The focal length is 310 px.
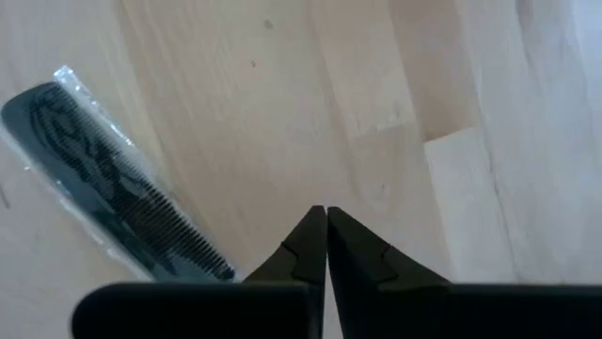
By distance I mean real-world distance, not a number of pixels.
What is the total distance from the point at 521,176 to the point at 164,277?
0.744ft

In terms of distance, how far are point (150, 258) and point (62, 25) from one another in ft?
0.371

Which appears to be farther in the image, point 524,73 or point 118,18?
point 524,73

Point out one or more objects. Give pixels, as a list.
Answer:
- clear wrap [94,179]

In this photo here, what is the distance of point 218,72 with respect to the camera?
0.153 metres

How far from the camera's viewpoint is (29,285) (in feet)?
0.442

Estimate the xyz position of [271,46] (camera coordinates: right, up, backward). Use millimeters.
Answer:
(-15, 63, -159)

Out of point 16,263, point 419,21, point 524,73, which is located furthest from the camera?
point 524,73

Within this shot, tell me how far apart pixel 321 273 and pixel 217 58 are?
0.414ft

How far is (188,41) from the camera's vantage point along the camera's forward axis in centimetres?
14.9

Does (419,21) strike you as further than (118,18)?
Yes

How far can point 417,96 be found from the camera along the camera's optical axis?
7.15 inches

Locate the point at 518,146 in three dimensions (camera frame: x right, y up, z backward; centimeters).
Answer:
(14.6, 1.4, -20.2)

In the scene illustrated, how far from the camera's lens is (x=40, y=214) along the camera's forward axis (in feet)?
0.443

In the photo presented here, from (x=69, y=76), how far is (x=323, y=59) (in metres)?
0.122

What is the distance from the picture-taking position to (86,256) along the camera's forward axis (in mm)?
140

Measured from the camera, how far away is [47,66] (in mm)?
134

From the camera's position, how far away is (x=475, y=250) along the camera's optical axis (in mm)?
195
